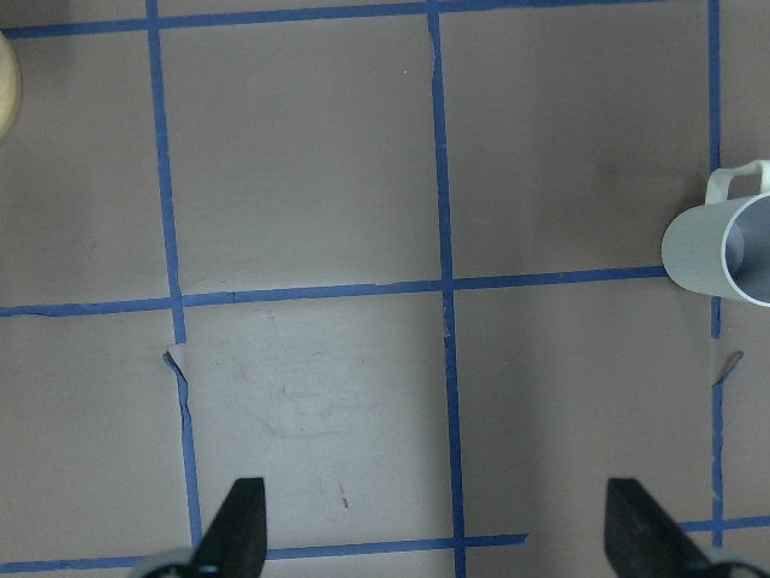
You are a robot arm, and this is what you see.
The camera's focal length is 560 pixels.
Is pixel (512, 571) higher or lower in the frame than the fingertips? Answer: Lower.
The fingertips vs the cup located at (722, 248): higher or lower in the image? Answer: Lower.
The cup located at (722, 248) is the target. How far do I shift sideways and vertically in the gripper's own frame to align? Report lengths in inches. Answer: 8.9 in right, 2.5 in up.
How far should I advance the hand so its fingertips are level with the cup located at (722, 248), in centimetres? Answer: Around 24.4 cm.
